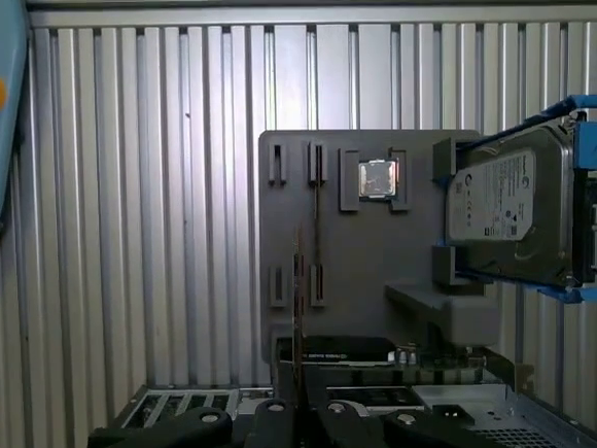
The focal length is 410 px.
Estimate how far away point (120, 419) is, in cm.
32.3
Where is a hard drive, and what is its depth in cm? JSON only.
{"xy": [504, 207], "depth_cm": 28.1}
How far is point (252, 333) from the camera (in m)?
0.385
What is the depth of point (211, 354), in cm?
38.6
